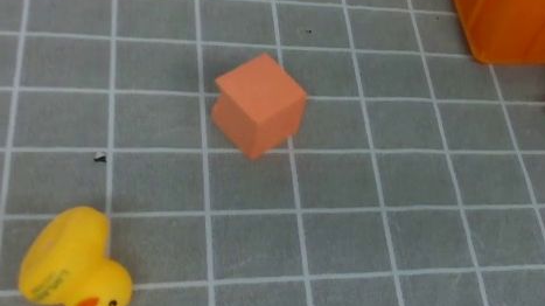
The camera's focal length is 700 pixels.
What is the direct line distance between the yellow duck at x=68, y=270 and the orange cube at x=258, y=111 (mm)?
123 mm.
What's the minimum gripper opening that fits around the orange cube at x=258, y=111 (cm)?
5.1 cm.
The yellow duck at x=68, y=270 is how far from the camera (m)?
0.301 m.
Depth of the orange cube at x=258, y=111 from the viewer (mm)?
371 mm.
